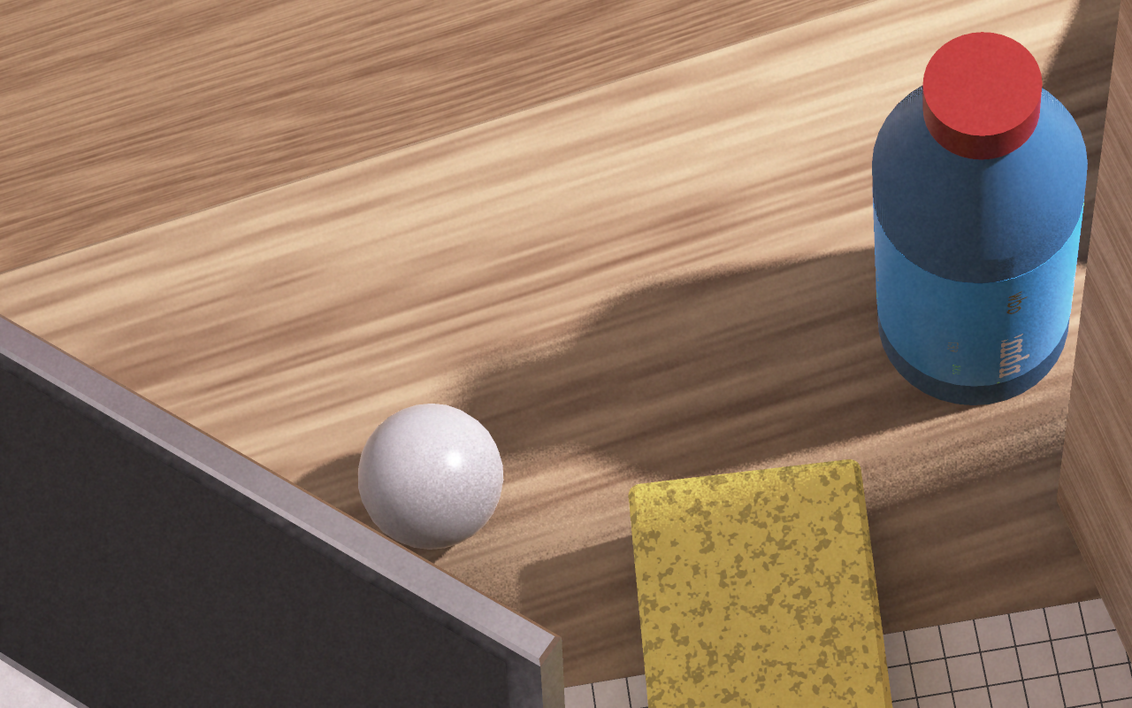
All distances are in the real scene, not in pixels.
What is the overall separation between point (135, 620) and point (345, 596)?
0.120 metres

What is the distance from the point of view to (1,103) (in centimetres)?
177.8

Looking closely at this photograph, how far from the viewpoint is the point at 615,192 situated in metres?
0.852

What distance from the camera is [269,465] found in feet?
2.719

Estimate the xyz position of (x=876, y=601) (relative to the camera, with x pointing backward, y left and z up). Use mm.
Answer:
(-748, -86, -68)

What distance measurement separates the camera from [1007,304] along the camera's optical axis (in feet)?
2.443

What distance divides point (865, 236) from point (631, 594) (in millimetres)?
135

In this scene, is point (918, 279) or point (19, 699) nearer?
point (918, 279)

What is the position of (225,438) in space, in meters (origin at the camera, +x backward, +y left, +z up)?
(-0.834, 0.105, -0.026)

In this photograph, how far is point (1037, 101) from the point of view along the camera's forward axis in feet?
2.244

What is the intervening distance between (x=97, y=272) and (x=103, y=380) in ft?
0.893

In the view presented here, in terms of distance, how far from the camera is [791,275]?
0.833 metres

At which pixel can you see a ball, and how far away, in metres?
(430, 476), 0.776 metres

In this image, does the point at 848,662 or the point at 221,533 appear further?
the point at 848,662

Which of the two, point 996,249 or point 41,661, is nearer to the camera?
point 996,249

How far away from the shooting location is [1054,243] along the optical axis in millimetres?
724

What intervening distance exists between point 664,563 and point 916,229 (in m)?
0.119

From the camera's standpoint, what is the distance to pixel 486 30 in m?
1.755
